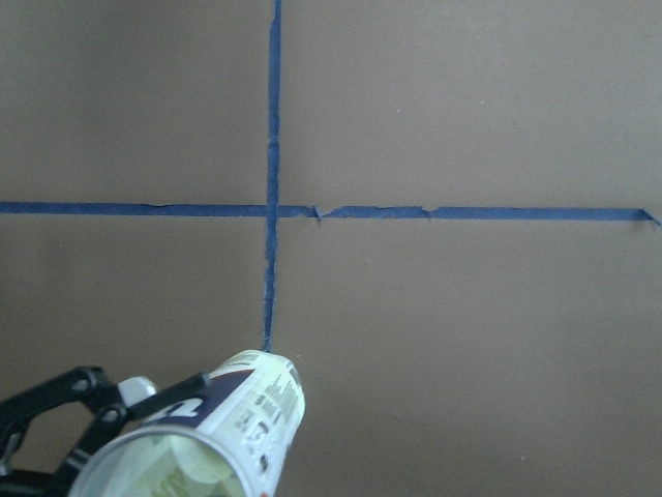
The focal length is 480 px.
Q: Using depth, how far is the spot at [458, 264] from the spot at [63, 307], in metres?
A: about 0.332 m
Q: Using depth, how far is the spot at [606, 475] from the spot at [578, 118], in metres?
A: about 0.291 m
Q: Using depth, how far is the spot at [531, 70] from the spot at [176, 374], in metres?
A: about 0.390 m
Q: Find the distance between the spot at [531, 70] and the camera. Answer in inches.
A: about 15.9 in
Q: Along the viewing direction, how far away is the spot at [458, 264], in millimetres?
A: about 395 mm
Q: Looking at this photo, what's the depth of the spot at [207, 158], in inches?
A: about 16.0 in
